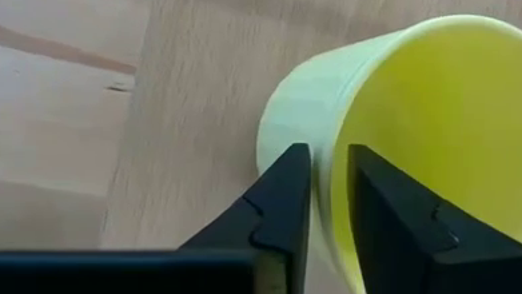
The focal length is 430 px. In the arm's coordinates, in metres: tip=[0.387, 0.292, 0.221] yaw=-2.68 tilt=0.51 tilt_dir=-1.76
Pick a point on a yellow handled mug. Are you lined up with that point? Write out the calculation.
Yellow handled mug: pixel (447, 92)
Spot straight below the gripper: (257, 143)
Offset right in the picture ≈ 0.054 m
Offset up in the picture ≈ 0.021 m
Picture right, in the arm's axes = (cos(yaw), sin(yaw)) = (cos(-2.68), sin(-2.68)) = (-0.895, -0.445)
Picture up, in the arm's axes = (-sin(yaw), cos(yaw)) = (0.445, -0.895)
Move = offset right * picture right + offset up * picture up = 0.054 * (-0.895, -0.445) + 0.021 * (0.445, -0.895) = (-0.039, -0.043) m
Target = tip + move = (0.387, 0.292) + (-0.039, -0.043) = (0.348, 0.249) m
Length of the move = sqrt((-0.039)^2 + (-0.043)^2) = 0.058 m
Lined up (within 0.02 m)? 0.058 >= 0.02, so no
